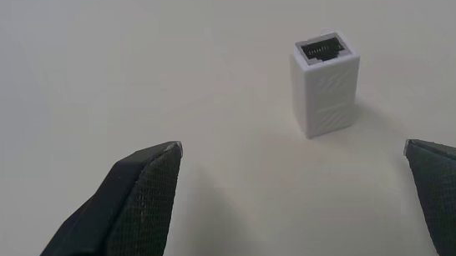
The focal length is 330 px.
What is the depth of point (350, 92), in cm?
12.1
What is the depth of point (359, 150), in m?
0.128
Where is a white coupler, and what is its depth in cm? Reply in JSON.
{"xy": [325, 84], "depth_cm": 11.5}
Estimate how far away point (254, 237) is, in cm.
10.4
